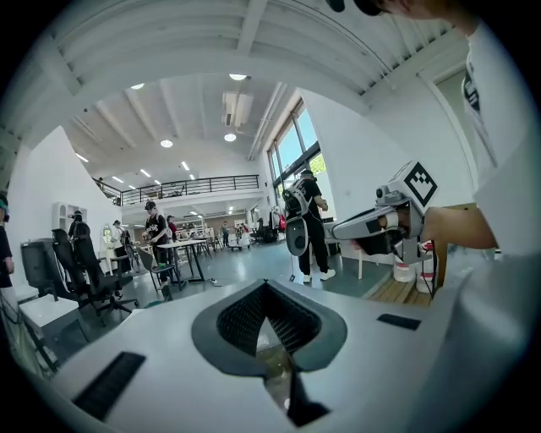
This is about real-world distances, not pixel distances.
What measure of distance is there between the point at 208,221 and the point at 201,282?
4624mm

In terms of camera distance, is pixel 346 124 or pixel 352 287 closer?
pixel 352 287

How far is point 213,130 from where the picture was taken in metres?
5.173

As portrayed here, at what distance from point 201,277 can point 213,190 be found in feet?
16.423

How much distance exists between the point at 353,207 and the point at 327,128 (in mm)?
1705

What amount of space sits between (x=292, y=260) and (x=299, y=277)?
0.792m

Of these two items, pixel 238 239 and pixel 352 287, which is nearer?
pixel 352 287

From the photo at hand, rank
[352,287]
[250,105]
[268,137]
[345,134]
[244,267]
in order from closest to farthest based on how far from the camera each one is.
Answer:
[352,287] < [345,134] < [244,267] < [250,105] < [268,137]

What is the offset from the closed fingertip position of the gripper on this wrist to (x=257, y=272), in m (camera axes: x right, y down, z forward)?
(-0.214, 0.993, 2.124)

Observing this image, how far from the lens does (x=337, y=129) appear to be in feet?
6.565

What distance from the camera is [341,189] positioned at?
7.352 feet

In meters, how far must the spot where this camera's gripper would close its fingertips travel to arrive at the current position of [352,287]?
1.631

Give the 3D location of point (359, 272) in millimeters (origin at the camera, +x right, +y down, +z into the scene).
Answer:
(1111, 692, 1287)

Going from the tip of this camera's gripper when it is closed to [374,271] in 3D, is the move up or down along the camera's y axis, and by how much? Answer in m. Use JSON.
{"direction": "down", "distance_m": 0.700}

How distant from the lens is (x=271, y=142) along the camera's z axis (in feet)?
16.774

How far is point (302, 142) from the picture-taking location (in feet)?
11.429

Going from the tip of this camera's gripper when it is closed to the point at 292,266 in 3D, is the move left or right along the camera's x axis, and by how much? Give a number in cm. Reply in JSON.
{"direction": "right", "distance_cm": 44.6}

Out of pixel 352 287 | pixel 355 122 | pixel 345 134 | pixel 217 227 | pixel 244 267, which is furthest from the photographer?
pixel 217 227

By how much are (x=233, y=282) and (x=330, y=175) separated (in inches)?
108.02

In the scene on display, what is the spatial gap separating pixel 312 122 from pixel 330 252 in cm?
304.6

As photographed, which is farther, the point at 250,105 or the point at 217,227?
the point at 217,227

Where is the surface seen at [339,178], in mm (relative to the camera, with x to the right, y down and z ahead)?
(1381, -747, 2246)

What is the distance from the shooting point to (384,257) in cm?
144.1

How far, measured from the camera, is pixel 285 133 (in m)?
4.306

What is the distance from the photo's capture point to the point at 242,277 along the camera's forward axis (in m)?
2.072

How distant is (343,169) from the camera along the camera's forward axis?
2.116 m

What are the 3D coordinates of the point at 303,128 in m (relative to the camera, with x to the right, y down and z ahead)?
(1.050, -2.689, 3.362)
